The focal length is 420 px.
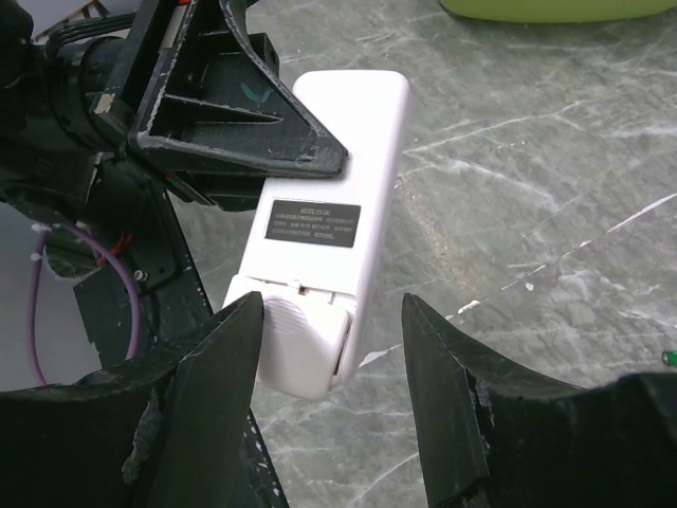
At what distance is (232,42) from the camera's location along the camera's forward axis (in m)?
0.186

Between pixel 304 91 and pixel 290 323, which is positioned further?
pixel 304 91

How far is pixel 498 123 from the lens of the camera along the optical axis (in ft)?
1.227

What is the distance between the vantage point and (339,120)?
0.173 metres

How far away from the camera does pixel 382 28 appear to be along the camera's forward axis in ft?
1.399

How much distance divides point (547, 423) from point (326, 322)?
0.343 feet

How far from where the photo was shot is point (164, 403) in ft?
0.229

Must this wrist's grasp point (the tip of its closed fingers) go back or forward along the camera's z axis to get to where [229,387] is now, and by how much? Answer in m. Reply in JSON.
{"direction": "back", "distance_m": 0.044}

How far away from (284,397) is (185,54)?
274 mm

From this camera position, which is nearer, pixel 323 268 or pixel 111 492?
pixel 111 492

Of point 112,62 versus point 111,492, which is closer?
point 111,492

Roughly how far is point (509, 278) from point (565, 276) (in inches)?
1.69

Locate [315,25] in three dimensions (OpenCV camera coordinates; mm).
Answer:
(-33, -244, 446)

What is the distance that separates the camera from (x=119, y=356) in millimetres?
393

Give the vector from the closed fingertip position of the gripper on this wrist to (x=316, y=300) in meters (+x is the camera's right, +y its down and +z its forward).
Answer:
(-0.005, -0.001, 0.003)

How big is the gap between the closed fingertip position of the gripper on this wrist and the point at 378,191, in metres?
0.046

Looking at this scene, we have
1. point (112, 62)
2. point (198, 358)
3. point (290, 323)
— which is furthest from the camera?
point (112, 62)

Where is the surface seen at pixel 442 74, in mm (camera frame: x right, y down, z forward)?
(93, -170, 398)

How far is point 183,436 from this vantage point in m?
0.078

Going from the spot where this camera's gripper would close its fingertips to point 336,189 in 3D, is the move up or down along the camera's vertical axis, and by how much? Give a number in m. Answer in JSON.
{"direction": "up", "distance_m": 0.043}

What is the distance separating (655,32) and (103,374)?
0.480 metres

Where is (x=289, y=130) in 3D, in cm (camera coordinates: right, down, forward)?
(-2.3, -4.9, 16.9)

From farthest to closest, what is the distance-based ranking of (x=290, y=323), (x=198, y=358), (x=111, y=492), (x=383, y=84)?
(x=383, y=84)
(x=290, y=323)
(x=198, y=358)
(x=111, y=492)

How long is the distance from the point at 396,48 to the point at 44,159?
1.062ft

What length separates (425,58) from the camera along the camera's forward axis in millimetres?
406

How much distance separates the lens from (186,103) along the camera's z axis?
6.79 inches

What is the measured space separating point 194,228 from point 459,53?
0.312 meters
